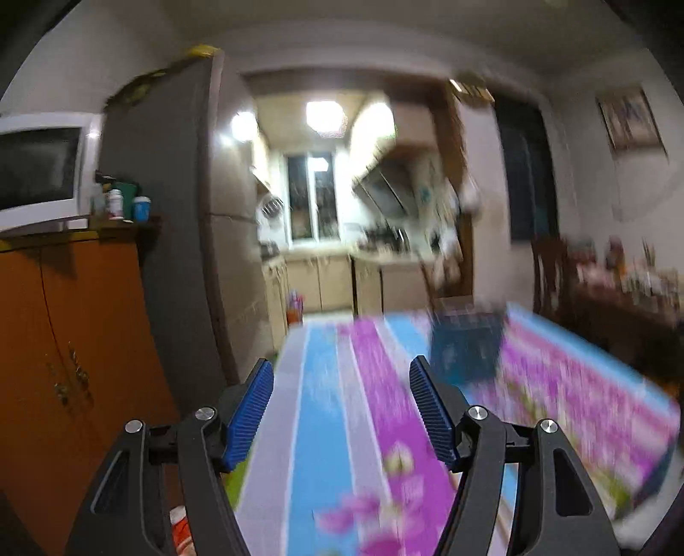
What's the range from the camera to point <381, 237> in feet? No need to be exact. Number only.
8
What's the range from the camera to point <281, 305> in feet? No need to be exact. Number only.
8
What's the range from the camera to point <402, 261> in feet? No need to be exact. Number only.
6
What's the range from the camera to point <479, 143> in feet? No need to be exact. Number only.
5
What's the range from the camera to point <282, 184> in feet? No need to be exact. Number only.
11
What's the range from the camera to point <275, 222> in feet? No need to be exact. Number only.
11
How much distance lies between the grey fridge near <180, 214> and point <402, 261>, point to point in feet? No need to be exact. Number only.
5
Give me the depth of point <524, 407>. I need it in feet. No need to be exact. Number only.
1
